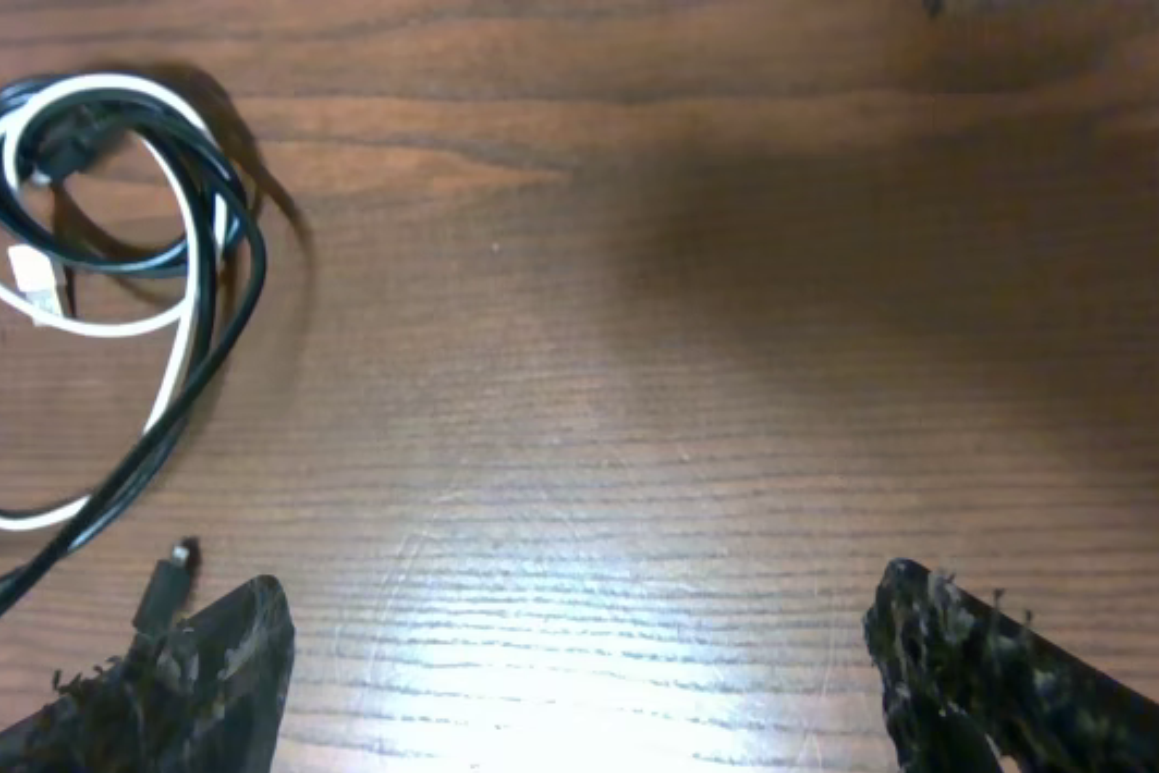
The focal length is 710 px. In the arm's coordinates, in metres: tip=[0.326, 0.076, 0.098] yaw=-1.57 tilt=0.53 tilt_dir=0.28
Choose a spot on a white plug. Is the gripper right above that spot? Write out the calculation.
White plug: pixel (38, 273)
Where the gripper would land: (626, 542)
Gap right in the image ≈ -0.190 m
Gap up in the image ≈ 0.081 m
Image right, in the arm's axes = (cos(yaw), sin(yaw)) = (cos(-1.57), sin(-1.57)) = (0.001, -1.000)
Image up, in the arm's axes = (-sin(yaw), cos(yaw)) = (1.000, 0.001)
Move = gap right × image right + gap up × image up = -0.190 × (0.001, -1.000) + 0.081 × (1.000, 0.001) = (0.081, 0.190) m
New position = tip + move = (0.326, 0.076) + (0.081, 0.190) = (0.407, 0.266) m
Length of the move = √(0.081² + 0.190²) = 0.207 m
Lined up (within 0.02 m)? 0.207 ≥ 0.02, so no
